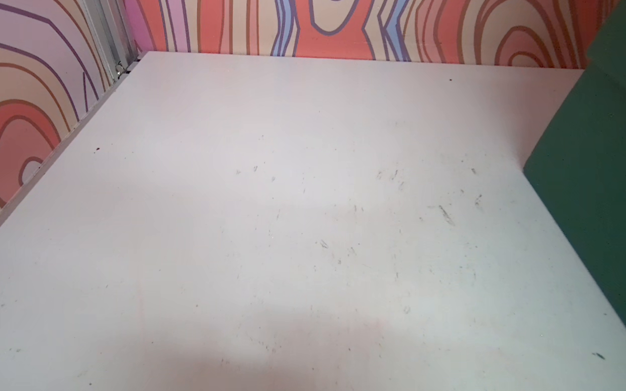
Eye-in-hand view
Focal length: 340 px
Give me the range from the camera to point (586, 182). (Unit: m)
Approximately 0.223 m.
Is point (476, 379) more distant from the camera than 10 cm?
yes
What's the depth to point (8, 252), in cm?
Approximately 19.2 cm.
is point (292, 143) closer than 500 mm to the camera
yes
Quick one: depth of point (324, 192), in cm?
25.1 cm or so.
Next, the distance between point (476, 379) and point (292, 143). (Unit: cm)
They're about 19.6 cm apart.
